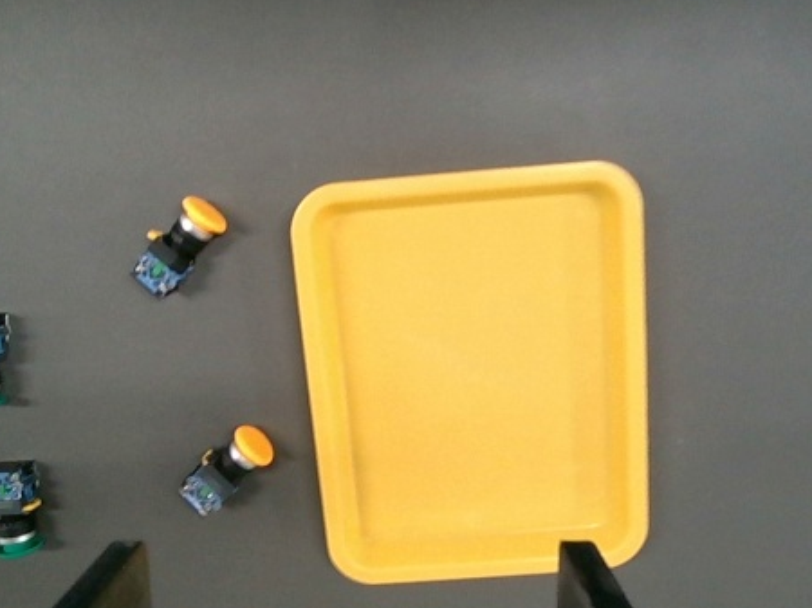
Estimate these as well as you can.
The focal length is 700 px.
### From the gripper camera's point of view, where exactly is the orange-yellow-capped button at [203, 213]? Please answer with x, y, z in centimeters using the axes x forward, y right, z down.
(53.9, -14.1, -8.2)

